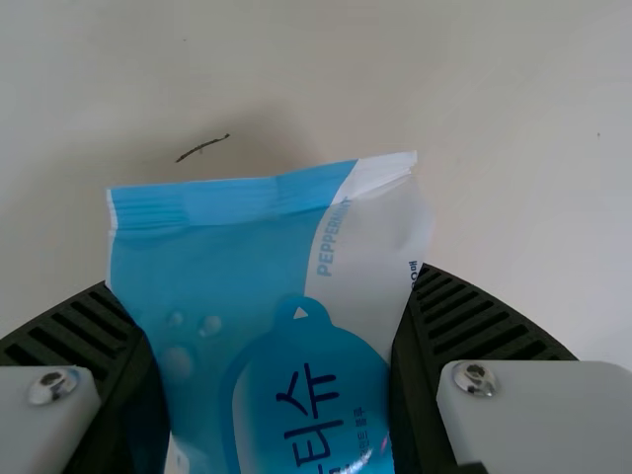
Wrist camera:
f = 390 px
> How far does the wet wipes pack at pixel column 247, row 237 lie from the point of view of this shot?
96 mm
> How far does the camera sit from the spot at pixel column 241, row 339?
88 mm
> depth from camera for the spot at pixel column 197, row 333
87 mm
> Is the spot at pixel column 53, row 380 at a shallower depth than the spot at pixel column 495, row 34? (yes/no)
yes
